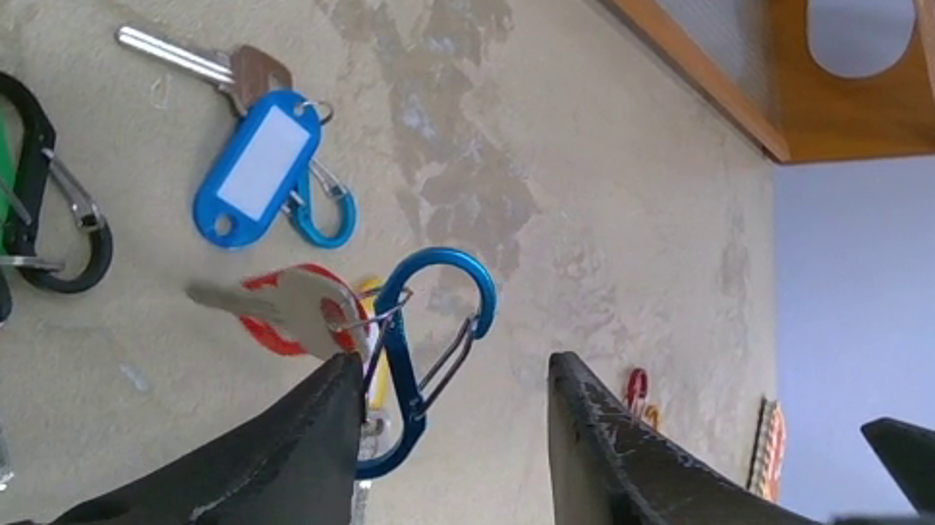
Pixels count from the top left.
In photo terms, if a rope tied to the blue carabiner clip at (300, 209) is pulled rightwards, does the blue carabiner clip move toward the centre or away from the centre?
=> toward the centre
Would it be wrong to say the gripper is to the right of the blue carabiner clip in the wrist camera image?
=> no
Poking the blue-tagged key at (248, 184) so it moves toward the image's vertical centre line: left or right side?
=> left
